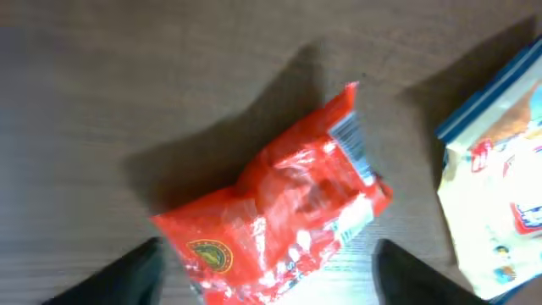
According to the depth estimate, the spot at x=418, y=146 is 22.7 centimeters from the camera.
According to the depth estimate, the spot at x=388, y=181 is 22.8 centimeters from the camera.
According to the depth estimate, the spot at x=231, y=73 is 16.6 centimeters from the camera.
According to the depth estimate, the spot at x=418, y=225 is 25.5 centimeters from the camera.
